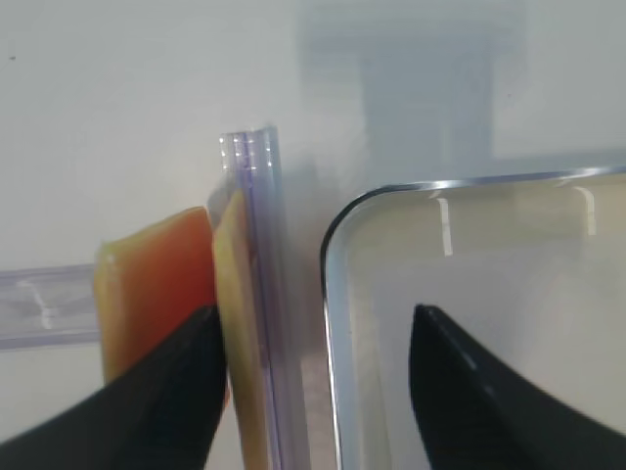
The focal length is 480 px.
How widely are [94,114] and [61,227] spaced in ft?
0.162

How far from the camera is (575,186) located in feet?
0.641

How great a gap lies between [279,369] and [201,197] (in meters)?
0.083

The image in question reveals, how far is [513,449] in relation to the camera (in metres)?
0.063

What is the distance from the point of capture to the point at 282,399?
8.45 inches

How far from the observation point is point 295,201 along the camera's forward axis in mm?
197

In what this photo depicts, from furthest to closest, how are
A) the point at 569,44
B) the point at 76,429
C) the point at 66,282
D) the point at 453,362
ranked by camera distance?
1. the point at 66,282
2. the point at 569,44
3. the point at 453,362
4. the point at 76,429

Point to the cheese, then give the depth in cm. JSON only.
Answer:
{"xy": [161, 285], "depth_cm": 12.6}

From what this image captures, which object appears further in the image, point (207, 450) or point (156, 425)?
point (207, 450)

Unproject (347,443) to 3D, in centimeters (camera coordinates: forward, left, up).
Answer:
(21.7, -1.5, -10.3)

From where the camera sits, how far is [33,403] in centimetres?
21.6

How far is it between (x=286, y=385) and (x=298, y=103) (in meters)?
0.122

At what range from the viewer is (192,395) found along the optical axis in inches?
3.70

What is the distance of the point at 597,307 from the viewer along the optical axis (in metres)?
0.205

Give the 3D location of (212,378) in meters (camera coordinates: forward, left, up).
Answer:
(0.108, 0.023, -0.037)

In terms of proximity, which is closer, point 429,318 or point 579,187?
point 429,318

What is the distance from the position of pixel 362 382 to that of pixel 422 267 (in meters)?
0.058

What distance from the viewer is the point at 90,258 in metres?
0.203
